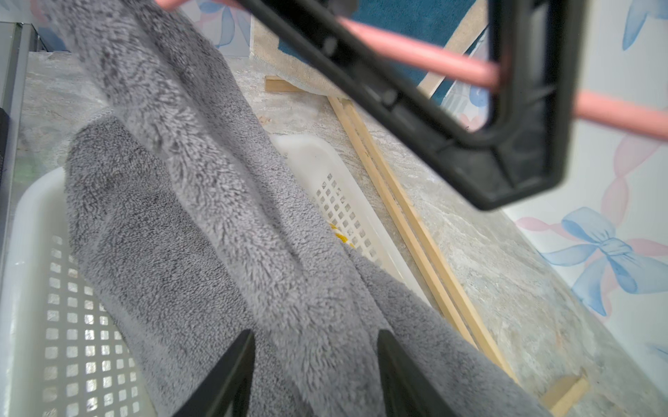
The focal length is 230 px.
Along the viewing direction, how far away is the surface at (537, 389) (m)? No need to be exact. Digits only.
0.31
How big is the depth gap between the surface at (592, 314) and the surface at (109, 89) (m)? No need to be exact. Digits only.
0.32
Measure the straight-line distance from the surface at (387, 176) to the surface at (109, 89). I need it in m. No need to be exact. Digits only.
0.34
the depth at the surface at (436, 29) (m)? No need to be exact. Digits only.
0.34
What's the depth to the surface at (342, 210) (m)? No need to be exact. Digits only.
0.26
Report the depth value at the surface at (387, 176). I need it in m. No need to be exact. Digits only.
0.37
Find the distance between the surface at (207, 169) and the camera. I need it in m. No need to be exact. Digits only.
0.10
